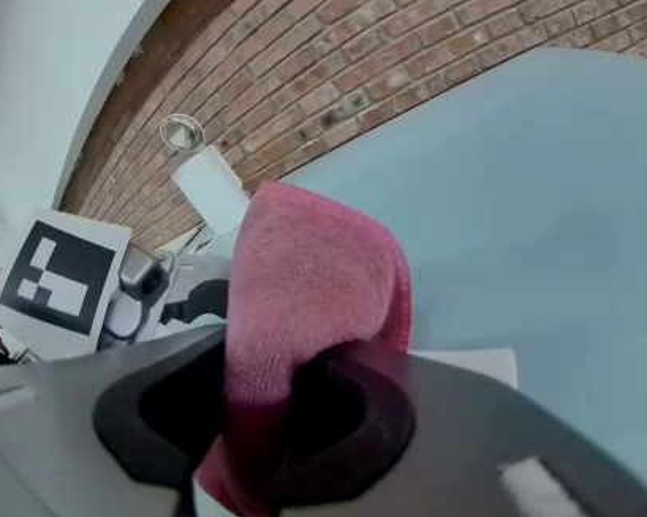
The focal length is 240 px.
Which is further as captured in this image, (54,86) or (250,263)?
(54,86)

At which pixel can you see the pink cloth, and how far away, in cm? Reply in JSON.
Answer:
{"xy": [314, 285], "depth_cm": 9.6}

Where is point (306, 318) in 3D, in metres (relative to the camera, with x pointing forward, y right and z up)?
(0.090, -0.006, -0.022)

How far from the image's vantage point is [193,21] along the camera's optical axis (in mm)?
403

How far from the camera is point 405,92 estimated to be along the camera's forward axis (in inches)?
20.82

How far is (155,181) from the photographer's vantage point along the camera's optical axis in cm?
80.5

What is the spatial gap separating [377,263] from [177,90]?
2.772 ft

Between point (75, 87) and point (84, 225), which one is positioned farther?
point (75, 87)

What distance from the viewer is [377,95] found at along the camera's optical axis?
1.778 ft

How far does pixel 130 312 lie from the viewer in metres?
0.112

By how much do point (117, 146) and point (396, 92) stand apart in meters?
1.095

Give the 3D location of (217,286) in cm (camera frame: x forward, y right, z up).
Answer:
(16.6, -7.6, -2.3)

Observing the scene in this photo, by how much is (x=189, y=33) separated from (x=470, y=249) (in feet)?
2.758

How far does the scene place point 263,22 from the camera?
0.423 m

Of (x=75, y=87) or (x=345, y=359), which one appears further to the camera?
(x=75, y=87)

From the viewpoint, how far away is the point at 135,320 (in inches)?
4.44

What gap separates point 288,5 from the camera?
392mm

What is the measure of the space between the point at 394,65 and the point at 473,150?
0.377 metres
